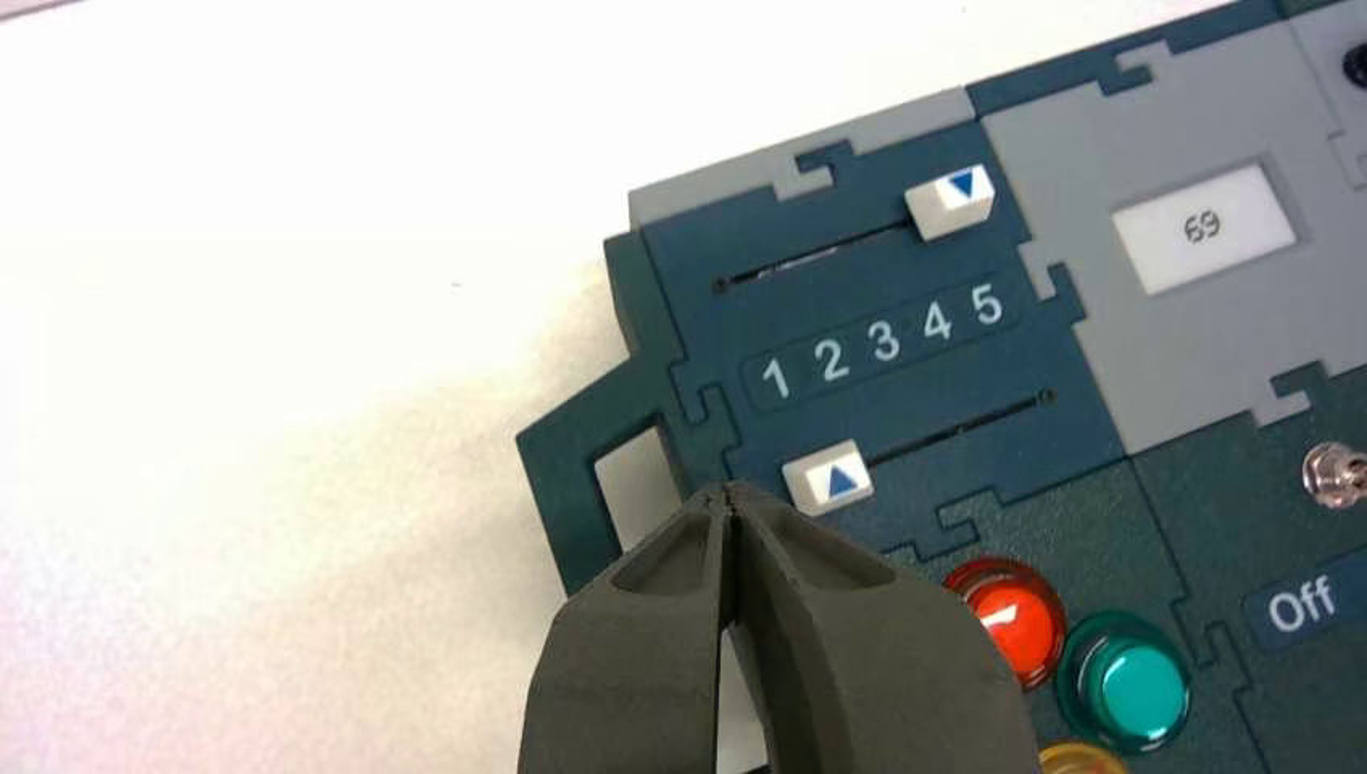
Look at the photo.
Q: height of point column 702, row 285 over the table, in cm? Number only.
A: 9
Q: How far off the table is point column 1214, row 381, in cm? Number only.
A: 9
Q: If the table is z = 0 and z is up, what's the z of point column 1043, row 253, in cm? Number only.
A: 9
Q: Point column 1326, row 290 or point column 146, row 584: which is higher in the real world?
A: point column 1326, row 290
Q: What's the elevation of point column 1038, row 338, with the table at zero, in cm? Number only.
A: 9
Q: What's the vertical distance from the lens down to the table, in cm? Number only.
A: 26
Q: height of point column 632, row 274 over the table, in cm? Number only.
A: 9
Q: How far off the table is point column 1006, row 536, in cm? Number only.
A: 9
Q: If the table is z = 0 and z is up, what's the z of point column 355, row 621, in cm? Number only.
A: 0
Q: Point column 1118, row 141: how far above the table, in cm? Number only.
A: 9
